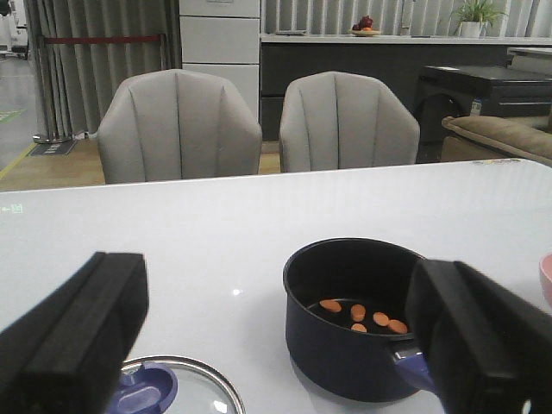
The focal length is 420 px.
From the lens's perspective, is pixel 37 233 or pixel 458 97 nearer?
pixel 37 233

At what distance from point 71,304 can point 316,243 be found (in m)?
0.417

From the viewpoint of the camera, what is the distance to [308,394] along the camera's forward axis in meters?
0.403

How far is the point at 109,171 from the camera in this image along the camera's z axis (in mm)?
1227

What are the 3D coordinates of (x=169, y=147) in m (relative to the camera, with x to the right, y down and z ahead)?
(-0.342, -0.130, 1.352)

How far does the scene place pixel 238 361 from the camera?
0.439 m

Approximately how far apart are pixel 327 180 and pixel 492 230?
1.110 feet

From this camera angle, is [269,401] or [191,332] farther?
[191,332]

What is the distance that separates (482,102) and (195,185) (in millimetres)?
1645

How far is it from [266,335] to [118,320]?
410 mm

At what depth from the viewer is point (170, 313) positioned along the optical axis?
0.506 m

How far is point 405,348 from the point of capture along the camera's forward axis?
354 mm

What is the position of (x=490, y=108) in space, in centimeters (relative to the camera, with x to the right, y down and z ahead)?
(100.5, -37.4, 200.6)

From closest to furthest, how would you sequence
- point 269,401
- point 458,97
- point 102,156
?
point 269,401 → point 102,156 → point 458,97

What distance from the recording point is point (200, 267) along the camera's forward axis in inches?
23.57

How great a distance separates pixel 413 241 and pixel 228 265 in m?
0.302

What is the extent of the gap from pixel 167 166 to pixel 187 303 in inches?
35.16

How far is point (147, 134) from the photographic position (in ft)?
4.291

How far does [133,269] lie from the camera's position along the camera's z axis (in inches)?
3.85

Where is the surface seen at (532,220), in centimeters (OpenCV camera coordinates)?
(46.3, 5.9, 77.3)

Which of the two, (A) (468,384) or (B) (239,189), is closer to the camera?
(A) (468,384)

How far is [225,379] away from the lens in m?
0.404

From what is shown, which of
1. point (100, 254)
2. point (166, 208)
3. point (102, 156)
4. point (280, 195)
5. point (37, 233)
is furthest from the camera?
point (102, 156)
